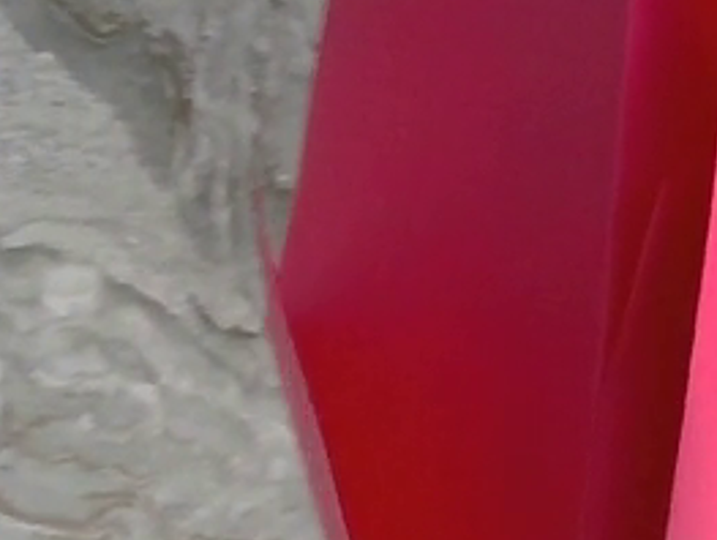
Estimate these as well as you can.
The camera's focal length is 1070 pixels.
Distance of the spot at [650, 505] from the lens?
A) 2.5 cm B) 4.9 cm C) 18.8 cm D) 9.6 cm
D
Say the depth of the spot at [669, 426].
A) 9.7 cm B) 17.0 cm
A
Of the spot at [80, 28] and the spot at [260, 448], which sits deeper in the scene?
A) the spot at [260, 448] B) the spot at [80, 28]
A
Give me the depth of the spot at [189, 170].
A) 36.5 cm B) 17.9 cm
A
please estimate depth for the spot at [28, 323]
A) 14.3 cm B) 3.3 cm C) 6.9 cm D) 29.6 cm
D
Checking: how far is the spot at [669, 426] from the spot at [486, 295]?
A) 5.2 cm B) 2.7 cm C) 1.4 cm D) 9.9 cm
B
